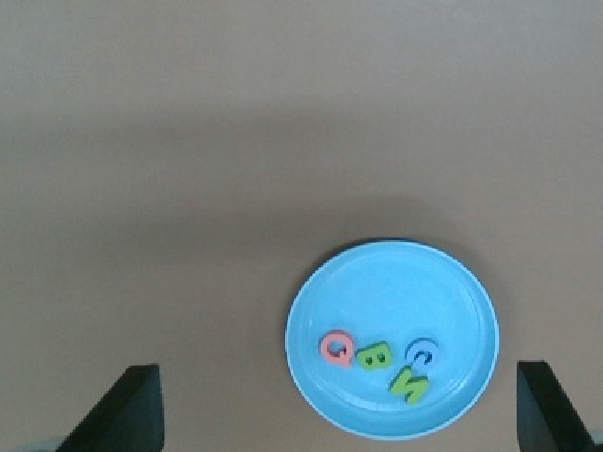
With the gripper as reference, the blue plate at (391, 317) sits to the right.
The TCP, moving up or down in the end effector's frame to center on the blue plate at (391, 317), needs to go 0.144 m down.
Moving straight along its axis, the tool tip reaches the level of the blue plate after 0.399 m.
